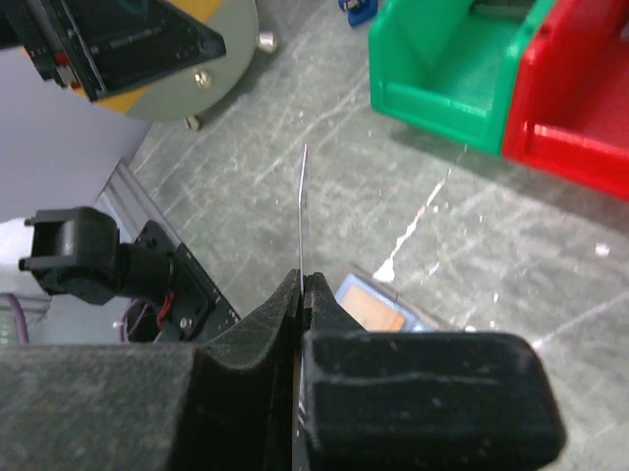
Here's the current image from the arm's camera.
does the green tray seen at x=444, y=61 fall within 37 cm of gripper tips
yep
